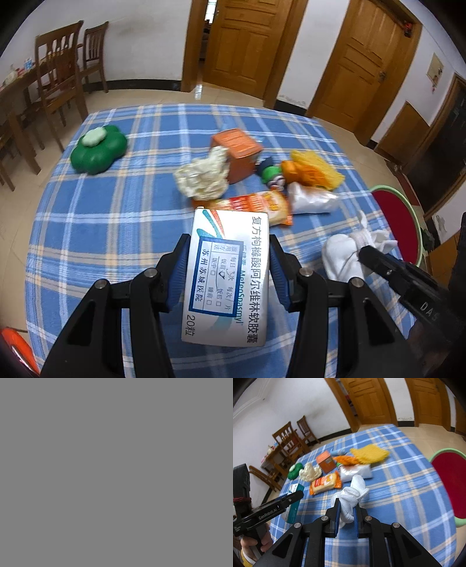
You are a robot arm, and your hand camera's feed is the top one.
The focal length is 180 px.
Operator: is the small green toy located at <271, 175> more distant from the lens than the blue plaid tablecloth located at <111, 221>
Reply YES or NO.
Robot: YES
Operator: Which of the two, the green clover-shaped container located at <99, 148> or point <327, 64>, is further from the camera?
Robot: point <327, 64>
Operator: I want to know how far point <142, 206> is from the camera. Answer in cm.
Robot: 18.3
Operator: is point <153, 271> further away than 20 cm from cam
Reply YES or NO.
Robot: NO
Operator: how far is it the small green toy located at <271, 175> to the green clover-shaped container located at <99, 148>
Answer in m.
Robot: 0.234
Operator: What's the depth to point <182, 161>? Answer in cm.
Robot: 23.5
